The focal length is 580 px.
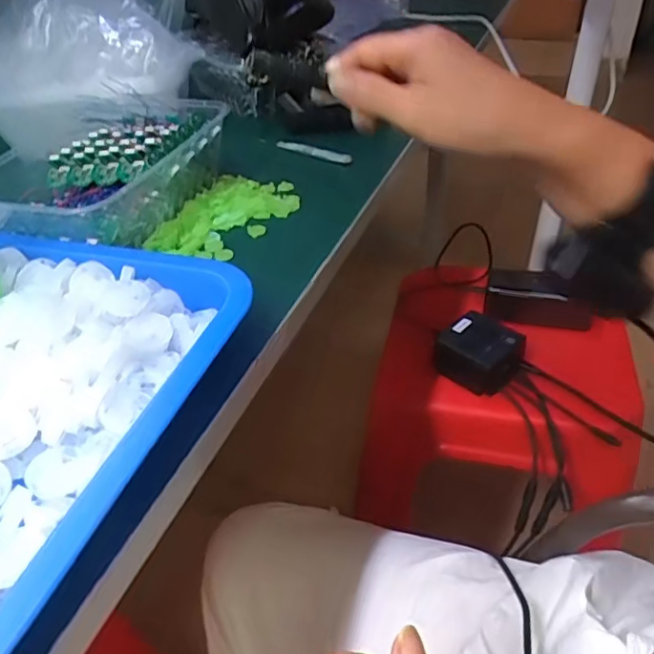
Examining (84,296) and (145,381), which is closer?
(145,381)

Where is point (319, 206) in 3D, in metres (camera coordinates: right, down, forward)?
(-0.007, -0.102, 0.487)

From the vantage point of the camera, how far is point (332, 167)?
528 mm

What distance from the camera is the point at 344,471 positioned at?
1300mm

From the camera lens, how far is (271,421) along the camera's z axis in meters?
1.24

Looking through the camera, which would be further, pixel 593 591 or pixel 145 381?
pixel 593 591

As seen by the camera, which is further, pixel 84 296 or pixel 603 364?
pixel 603 364

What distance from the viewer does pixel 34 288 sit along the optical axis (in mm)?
337

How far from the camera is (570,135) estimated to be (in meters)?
0.31

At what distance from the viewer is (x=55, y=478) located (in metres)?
0.27

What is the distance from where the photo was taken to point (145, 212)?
1.458 ft

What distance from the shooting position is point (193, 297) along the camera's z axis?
0.35 metres

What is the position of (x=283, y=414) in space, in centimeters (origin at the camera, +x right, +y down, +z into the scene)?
(-9.5, 19.0, 124.9)

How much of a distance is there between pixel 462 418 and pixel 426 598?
0.25m

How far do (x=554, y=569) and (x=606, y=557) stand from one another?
5.1cm

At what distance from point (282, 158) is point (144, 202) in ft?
0.51

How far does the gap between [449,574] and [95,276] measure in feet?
1.10

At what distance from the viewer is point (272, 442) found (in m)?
1.23

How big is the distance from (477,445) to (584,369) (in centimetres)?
16.4

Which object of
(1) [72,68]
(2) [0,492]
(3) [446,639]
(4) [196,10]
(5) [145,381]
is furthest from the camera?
(4) [196,10]

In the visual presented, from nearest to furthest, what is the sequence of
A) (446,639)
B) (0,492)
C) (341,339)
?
1. (0,492)
2. (446,639)
3. (341,339)

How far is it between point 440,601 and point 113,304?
0.32 metres

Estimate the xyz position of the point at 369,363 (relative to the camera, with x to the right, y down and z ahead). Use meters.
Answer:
(0.098, 0.085, 1.352)
